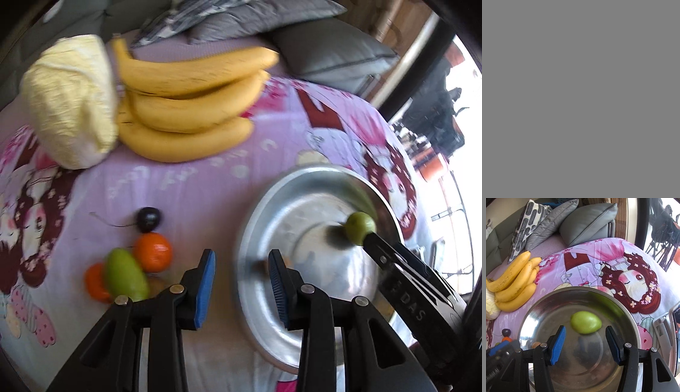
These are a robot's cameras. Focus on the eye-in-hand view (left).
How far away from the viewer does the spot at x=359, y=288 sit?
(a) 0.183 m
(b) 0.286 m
a

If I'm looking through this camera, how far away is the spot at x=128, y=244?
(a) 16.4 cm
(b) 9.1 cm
a

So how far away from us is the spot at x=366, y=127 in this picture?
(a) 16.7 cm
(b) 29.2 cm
b

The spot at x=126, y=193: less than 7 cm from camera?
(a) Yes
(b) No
b

